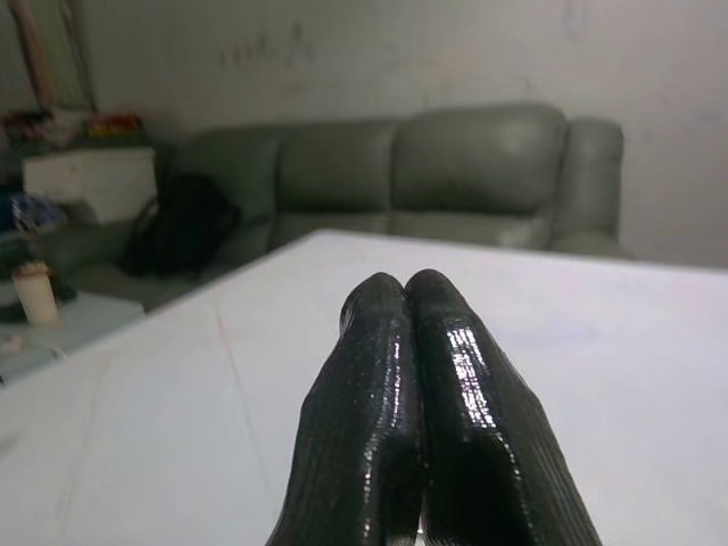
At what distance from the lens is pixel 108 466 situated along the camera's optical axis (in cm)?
28.6

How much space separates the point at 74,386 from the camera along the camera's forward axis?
375mm

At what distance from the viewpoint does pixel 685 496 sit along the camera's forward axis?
0.247 metres

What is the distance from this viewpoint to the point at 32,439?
1.028ft

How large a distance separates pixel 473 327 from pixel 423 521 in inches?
1.16

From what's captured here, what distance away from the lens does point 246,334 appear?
0.456 metres

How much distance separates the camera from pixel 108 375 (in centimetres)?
38.9

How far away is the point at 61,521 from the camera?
0.248 m

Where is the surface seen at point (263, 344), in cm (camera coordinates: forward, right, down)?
(43.5, -9.3, 7.2)

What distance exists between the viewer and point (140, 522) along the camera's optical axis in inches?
9.60

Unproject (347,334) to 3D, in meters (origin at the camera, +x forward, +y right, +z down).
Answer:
(0.073, -0.002, 0.011)

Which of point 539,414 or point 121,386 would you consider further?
point 121,386

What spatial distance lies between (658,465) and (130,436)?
0.332 metres

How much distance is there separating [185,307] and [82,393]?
0.171m

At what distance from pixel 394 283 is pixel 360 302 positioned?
1.3 cm

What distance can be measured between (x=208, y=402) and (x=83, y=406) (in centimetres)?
9.4

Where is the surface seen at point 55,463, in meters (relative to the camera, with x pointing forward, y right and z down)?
(0.291, -0.193, 0.123)

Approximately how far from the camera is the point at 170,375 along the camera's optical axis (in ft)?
1.264

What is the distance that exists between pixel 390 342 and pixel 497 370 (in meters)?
0.016
